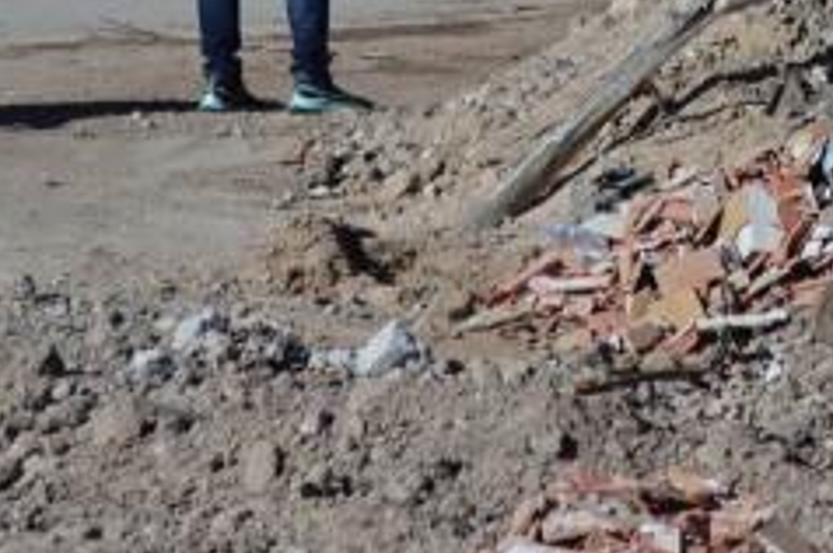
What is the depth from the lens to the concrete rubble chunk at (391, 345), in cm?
741.4
